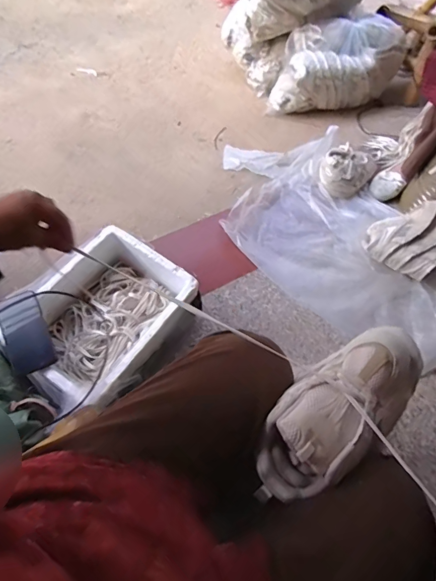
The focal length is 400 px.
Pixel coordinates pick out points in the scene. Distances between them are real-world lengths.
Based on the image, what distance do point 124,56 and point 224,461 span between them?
68.09 inches

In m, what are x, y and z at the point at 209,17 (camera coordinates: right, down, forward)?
(-0.038, -1.233, 1.784)

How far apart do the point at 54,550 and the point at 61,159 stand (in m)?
1.241

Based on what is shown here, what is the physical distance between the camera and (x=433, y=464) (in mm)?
874

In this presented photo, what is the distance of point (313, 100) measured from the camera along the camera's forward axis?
4.576 ft

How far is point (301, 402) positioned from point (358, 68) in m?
1.315

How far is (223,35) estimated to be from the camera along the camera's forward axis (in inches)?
58.57

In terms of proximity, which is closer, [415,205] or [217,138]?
[415,205]

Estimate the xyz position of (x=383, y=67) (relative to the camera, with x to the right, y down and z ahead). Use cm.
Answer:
(59.9, -80.7, 142.9)

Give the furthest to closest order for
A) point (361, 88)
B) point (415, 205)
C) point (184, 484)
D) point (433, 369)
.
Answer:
1. point (361, 88)
2. point (415, 205)
3. point (433, 369)
4. point (184, 484)

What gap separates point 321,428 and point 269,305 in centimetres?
60.4

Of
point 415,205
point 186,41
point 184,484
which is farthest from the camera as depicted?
point 186,41

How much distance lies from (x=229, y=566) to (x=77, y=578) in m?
0.149

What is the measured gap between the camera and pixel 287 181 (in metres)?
1.190

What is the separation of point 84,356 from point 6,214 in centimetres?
42.2

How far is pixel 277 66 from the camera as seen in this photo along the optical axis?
1.458 meters

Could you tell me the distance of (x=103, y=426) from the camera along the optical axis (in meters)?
0.435

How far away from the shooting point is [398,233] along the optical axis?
41.00 inches

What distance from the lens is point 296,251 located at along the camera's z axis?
111.2 centimetres

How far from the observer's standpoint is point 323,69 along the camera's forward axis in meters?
1.324

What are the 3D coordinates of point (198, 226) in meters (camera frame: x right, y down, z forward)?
(-0.055, -0.182, 1.115)

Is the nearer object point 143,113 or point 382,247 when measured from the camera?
point 382,247
